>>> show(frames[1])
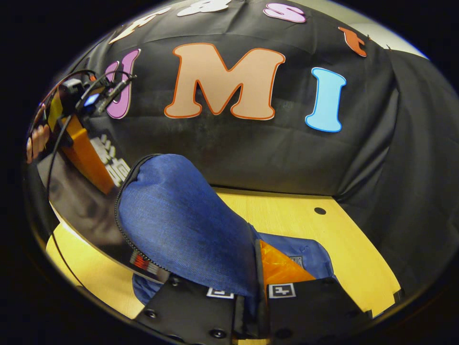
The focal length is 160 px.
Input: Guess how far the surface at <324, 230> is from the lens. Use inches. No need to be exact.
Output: 16 in
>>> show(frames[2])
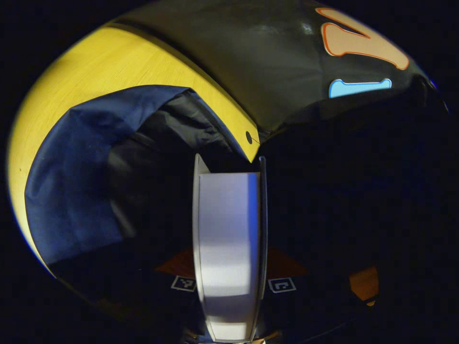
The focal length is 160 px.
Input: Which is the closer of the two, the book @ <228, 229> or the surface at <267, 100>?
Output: the book @ <228, 229>
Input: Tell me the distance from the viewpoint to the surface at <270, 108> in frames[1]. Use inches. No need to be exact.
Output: 17 in
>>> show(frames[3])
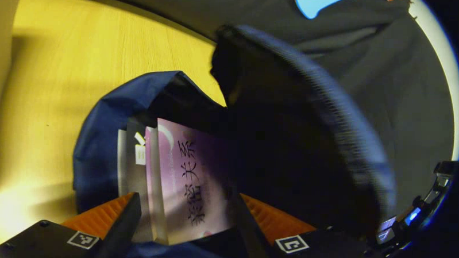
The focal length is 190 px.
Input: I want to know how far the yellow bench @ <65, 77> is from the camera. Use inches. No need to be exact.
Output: 7 in
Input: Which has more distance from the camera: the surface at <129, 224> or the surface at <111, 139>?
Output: the surface at <111, 139>
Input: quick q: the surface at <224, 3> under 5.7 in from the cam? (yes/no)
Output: no
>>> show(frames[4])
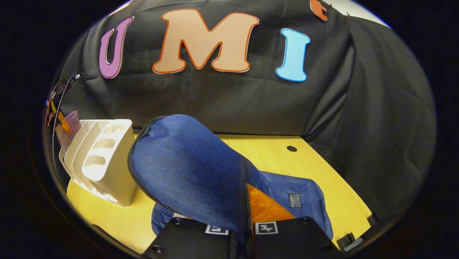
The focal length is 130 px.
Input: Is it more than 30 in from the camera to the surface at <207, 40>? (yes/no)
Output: no
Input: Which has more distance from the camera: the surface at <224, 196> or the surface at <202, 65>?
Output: the surface at <202, 65>
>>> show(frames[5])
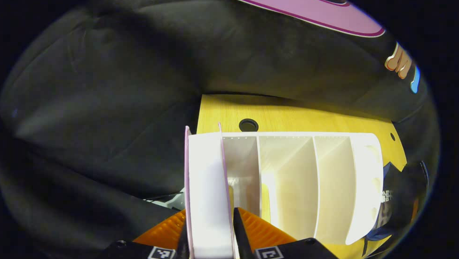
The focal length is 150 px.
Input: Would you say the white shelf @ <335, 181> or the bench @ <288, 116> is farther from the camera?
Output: the bench
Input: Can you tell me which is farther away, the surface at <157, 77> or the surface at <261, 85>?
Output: the surface at <261, 85>
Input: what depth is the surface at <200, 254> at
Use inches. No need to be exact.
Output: 3 in
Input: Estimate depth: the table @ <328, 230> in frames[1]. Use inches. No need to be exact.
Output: 16 in
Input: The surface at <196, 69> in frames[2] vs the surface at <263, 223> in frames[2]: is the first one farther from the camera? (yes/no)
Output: yes
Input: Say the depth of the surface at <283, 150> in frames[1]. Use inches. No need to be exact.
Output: 20 in
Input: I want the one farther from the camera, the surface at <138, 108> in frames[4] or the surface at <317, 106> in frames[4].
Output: the surface at <317, 106> in frames[4]
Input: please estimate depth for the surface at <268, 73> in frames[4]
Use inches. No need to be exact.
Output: 18 in
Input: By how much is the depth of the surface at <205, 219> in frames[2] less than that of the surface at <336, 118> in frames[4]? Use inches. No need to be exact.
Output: 22 in
